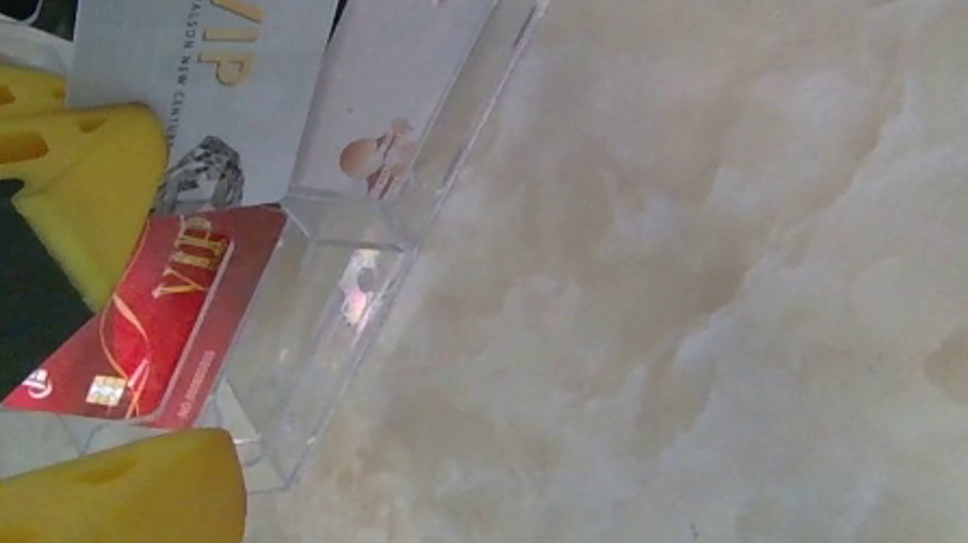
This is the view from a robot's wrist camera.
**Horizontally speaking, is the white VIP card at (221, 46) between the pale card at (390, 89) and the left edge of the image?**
yes

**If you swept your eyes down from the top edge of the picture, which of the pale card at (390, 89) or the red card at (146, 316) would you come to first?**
the pale card

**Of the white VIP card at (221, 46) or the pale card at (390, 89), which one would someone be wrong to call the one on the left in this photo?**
the pale card

